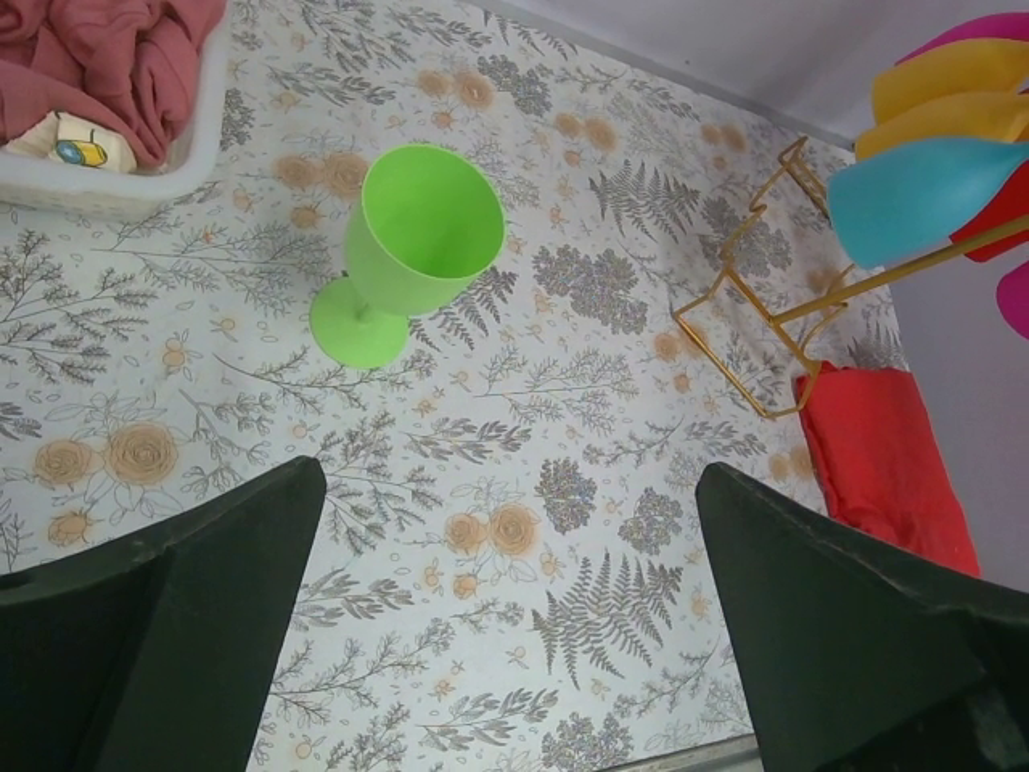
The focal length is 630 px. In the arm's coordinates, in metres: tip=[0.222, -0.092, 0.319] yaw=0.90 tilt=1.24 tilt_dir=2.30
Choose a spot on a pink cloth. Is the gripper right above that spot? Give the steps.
Pink cloth: at (113, 63)
Where the gripper would land: (293, 556)
Error right in the image ≈ -0.139 m
Error up in the image ≈ 0.246 m
Image right, in the arm's axes = (cos(yaw), sin(yaw)) = (cos(0.90), sin(0.90)) = (0.622, 0.783)
Image up, in the arm's axes = (-sin(yaw), cos(yaw)) = (-0.783, 0.622)
Move = error right × image right + error up × image up = -0.139 × (0.622, 0.783) + 0.246 × (-0.783, 0.622) = (-0.279, 0.044) m
Goal = tip + move = (0.222, -0.092) + (-0.279, 0.044) = (-0.057, -0.048) m
Distance to move = √((-0.279)² + 0.044²) = 0.282 m
Lined up (within 0.02 m)? 0.282 ≥ 0.02, so no
